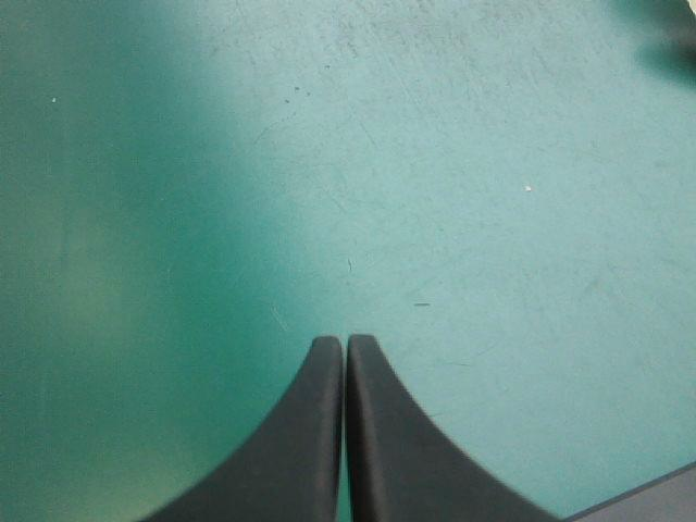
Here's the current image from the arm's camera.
Operator: camera to the bare teal-green cover seen at <458, 163> distance pls
(Unit: centimeters) Number only.
Robot: 36.7
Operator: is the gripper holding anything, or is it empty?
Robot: empty
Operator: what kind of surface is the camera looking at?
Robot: a scuffed teal-green surface
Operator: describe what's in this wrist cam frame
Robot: Dark gripper fingers at the bottom edge point over a mostly bare, scratched teal-green surface, with a bit of something pale and its shadow at the top right corner.
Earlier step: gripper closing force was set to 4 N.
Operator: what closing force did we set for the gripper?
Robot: The gripper closing force was set to 4 N.
Operator: Could you work out the distance between the surface at <166, 153> and the surface at <106, 255>? (Unit: centimeters) Number only.
Robot: 8.3
